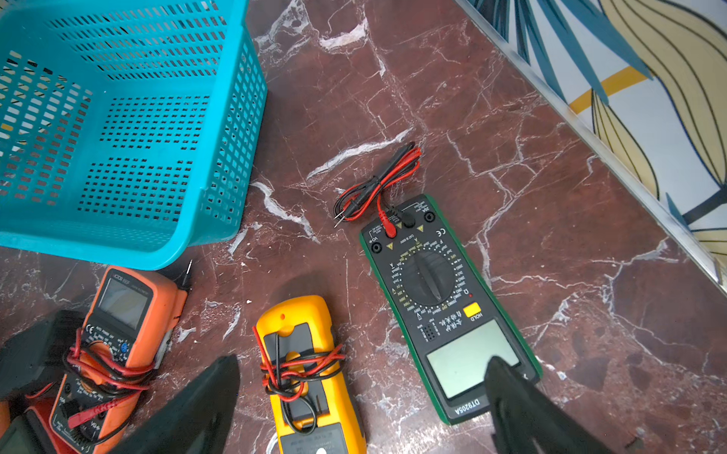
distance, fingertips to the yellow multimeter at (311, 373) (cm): 14.0
